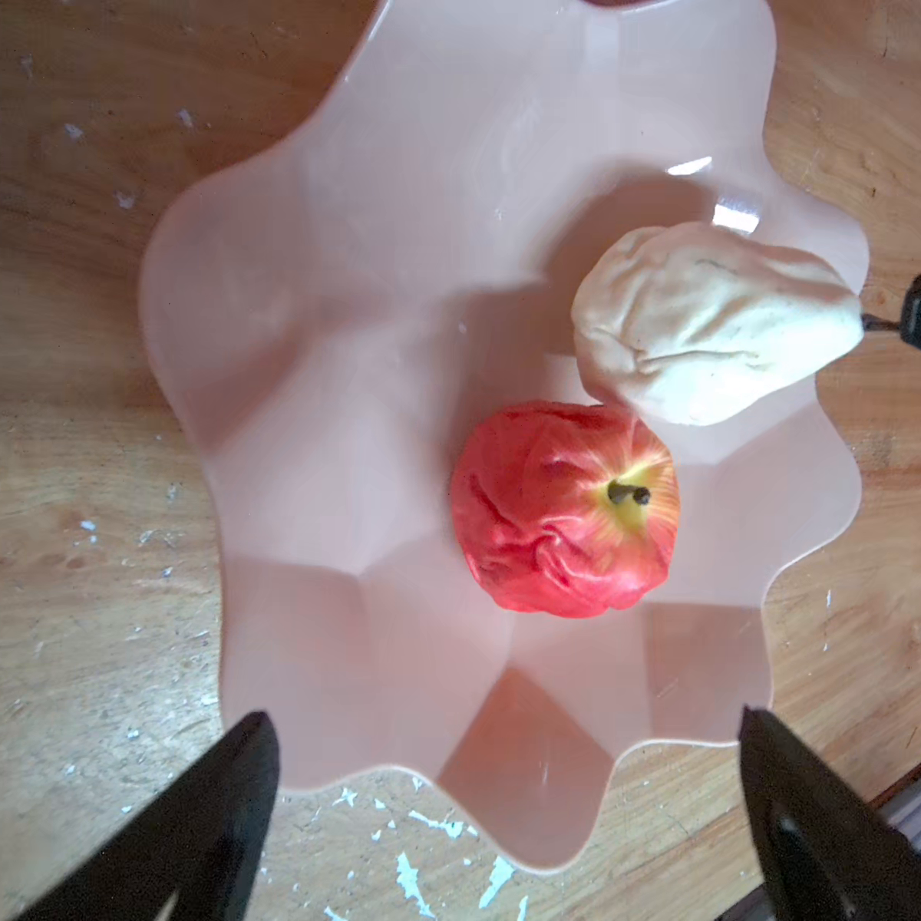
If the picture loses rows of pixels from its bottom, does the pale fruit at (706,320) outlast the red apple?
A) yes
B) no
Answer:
A
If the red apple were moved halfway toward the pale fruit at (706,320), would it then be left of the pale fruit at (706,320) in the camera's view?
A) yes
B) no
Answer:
A
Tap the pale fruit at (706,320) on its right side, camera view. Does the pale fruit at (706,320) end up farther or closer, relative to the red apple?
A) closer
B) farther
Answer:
A
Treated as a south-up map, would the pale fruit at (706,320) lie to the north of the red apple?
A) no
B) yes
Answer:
A
